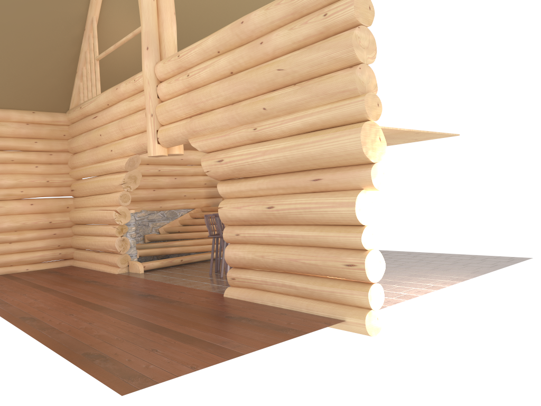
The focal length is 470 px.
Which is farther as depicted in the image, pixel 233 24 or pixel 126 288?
pixel 126 288

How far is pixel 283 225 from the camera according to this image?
22.8 feet

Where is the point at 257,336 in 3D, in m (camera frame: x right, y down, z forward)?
(-0.15, 1.54, 5.42)

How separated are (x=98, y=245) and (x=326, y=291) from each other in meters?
7.75

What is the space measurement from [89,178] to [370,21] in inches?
368

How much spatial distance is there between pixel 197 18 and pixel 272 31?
7.94 metres

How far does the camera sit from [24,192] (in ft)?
41.9

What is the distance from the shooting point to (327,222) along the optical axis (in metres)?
6.19

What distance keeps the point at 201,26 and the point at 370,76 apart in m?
9.71

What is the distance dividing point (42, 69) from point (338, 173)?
32.4 feet

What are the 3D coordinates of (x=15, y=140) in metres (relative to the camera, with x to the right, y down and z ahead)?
(-6.84, -1.67, 12.58)

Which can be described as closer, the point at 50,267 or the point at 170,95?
the point at 170,95

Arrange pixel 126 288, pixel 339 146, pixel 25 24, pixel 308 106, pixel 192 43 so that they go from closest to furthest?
1. pixel 339 146
2. pixel 308 106
3. pixel 126 288
4. pixel 25 24
5. pixel 192 43

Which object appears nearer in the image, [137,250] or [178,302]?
[178,302]

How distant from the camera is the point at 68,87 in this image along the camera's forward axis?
13.1 metres

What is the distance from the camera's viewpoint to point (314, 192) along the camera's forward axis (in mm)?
6547

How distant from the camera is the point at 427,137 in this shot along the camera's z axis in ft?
42.5

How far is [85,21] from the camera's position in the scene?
40.2 feet

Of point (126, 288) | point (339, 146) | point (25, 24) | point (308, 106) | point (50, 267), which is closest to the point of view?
point (339, 146)

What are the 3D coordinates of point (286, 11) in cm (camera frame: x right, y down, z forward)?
(22, -271, 662)

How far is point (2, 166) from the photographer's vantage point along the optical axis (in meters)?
12.4

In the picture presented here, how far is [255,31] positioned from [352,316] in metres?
4.45

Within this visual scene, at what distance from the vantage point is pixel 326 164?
20.3ft
